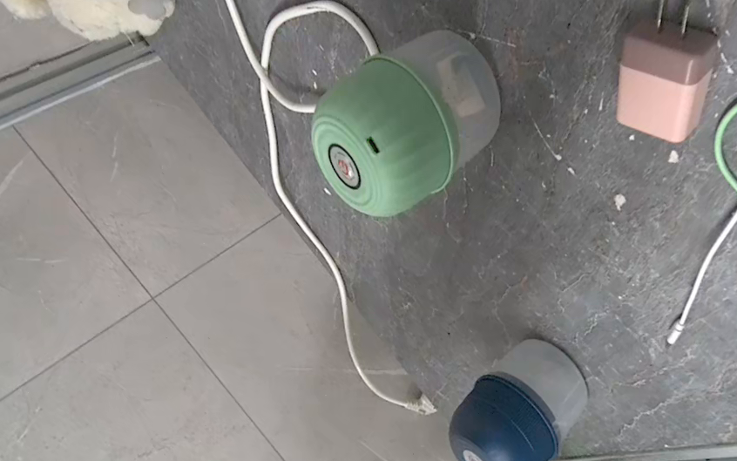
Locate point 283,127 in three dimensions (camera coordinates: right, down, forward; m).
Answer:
(-0.085, -0.101, 0.685)

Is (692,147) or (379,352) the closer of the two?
(692,147)

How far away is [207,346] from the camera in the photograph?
2.699 feet

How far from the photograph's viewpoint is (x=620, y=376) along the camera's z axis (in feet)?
1.474

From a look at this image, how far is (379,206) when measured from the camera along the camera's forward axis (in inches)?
15.00

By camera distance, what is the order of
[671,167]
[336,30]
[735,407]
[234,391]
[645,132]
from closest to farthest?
[645,132] → [671,167] → [735,407] → [336,30] → [234,391]

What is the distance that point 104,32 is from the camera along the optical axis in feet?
2.312

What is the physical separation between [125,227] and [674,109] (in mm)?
736

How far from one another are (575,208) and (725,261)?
0.109 metres

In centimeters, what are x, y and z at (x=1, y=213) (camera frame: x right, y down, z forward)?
(-43.0, -1.2, 81.8)

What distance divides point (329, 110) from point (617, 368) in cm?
29.2

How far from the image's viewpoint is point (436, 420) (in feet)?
2.843

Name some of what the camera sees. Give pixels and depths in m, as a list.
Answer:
- green grinder (389,138): 0.351 m
- navy grinder (507,426): 0.455 m

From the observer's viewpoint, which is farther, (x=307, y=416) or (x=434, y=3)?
(x=307, y=416)

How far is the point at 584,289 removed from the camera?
0.434 metres

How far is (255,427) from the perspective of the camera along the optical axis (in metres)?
0.801

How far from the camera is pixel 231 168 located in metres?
0.917

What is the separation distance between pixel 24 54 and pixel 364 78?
0.606 metres
